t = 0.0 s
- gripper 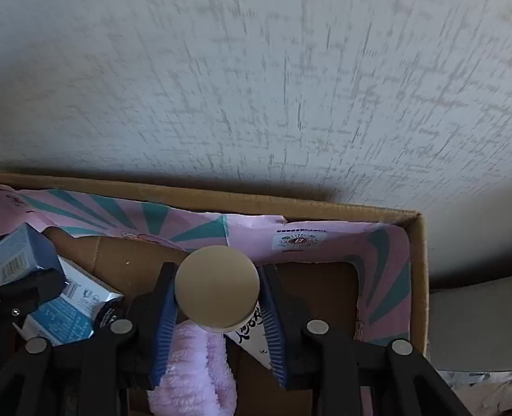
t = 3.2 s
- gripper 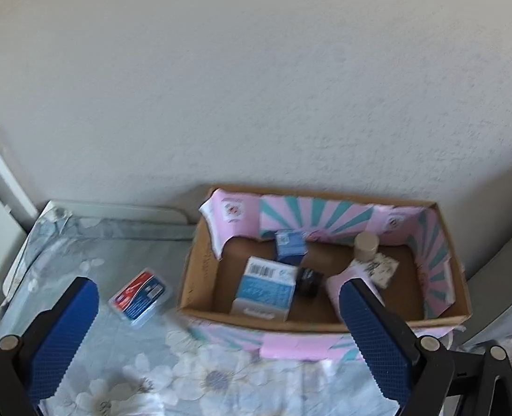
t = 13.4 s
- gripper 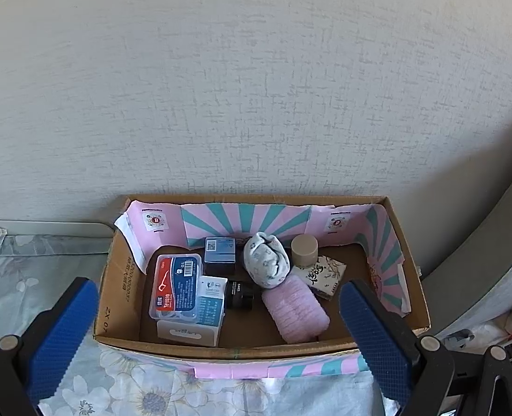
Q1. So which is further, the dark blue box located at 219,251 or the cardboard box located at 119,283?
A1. The dark blue box.

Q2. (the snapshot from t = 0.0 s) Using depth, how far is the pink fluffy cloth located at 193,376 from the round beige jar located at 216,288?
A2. 8 centimetres.

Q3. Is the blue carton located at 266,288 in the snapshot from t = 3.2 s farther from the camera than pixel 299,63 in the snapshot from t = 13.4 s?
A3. Yes.

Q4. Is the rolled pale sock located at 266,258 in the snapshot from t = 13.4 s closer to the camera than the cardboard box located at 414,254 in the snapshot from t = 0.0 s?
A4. No.

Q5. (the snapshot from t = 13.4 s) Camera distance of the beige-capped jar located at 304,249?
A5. 32 centimetres.

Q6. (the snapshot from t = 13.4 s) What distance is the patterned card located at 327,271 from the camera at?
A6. 32 centimetres.

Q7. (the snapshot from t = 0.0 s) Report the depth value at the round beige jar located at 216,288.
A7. 11 centimetres.

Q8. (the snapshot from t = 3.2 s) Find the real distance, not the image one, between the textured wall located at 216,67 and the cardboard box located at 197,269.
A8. 20 centimetres.

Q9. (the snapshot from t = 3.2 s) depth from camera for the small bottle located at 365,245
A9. 34 centimetres.

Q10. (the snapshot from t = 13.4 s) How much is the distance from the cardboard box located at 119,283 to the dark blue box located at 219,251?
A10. 12 centimetres.

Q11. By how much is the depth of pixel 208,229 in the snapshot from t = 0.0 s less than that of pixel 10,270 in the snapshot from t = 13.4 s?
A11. 14 centimetres.

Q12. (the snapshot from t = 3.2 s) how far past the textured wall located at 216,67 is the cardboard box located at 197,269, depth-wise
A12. 5 centimetres.

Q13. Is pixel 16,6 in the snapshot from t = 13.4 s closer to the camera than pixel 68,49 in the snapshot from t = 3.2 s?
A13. Yes.

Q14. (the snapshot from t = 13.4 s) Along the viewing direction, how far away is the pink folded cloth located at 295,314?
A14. 27 centimetres.

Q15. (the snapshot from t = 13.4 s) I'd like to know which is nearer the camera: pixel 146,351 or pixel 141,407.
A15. Pixel 146,351.

